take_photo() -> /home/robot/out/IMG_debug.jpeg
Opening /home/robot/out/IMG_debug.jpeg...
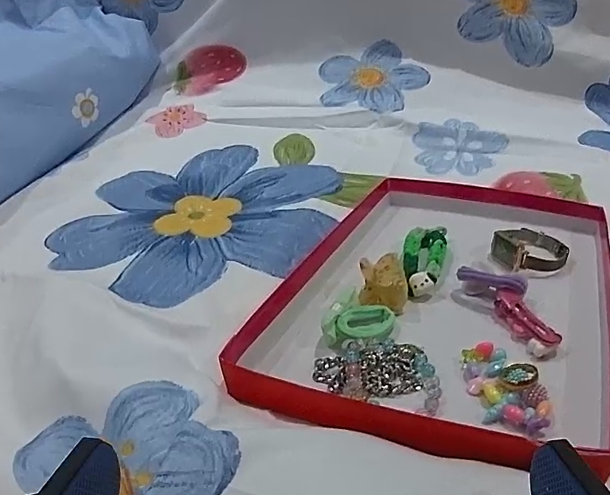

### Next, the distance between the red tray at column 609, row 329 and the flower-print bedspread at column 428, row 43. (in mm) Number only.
479

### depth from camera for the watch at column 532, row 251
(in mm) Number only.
372

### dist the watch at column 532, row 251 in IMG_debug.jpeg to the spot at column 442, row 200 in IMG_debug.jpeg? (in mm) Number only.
106

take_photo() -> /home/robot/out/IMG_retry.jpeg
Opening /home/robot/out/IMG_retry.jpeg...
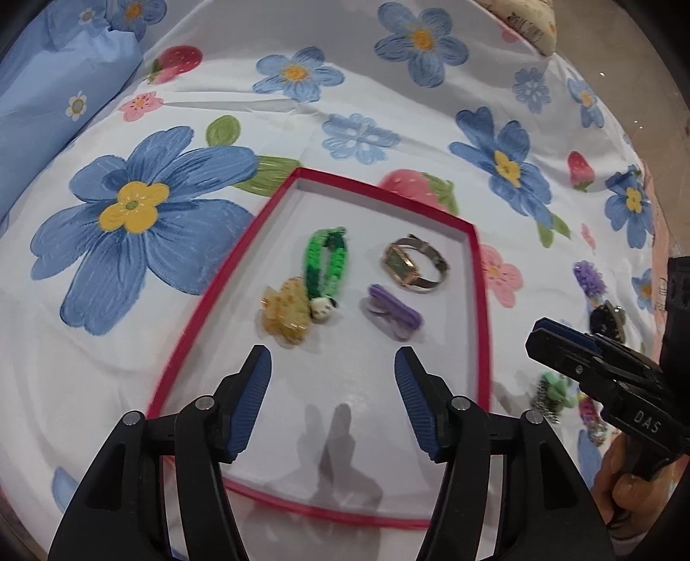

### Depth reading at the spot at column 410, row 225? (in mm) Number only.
275

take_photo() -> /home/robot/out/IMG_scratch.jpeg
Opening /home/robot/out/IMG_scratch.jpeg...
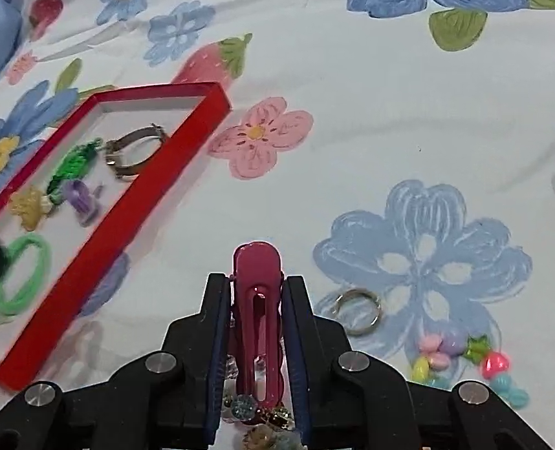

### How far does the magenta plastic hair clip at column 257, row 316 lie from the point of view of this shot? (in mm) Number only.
123

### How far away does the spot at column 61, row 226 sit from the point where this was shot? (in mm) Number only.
311

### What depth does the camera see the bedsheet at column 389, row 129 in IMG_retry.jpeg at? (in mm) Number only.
342

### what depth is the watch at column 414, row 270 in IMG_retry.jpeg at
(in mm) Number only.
217

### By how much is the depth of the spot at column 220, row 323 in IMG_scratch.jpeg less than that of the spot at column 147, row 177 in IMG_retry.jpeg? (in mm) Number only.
130

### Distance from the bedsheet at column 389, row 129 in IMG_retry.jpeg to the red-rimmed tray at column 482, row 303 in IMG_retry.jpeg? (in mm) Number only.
284

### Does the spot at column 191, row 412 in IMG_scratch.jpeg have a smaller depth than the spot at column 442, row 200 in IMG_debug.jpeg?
yes

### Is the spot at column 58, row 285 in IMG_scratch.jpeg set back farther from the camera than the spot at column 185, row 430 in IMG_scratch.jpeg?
yes

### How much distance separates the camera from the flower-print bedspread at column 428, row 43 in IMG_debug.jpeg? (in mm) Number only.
606

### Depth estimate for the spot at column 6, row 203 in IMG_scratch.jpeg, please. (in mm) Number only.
353

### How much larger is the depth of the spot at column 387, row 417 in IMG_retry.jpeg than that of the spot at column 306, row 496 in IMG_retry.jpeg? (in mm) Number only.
40

